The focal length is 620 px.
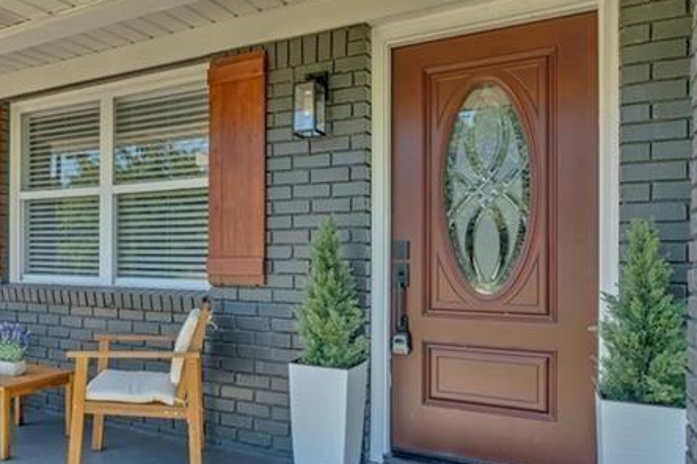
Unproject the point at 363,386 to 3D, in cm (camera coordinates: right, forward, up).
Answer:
(6, 299, -74)

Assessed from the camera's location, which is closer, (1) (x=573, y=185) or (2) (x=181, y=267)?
(1) (x=573, y=185)

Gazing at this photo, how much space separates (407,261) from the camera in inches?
124

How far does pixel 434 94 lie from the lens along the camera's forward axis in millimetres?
3186

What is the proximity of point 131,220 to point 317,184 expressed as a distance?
1.44 meters

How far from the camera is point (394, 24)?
3197 mm

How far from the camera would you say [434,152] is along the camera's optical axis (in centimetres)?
317

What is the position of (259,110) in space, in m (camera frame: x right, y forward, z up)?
(-0.49, 3.38, 0.65)

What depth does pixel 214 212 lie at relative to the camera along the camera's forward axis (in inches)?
137

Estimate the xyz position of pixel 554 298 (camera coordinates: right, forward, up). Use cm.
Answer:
(89, 292, -30)

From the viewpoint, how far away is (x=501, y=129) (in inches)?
122

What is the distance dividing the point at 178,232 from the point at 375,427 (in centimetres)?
167

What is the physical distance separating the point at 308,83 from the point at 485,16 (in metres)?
0.86

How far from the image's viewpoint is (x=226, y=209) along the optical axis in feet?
11.3

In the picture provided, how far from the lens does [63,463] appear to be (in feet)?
9.80

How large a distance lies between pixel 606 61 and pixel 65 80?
124 inches

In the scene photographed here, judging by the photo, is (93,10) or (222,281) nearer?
(93,10)

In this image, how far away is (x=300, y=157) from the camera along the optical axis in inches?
130

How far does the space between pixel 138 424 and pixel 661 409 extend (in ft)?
9.18

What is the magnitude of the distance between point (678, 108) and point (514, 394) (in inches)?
53.0
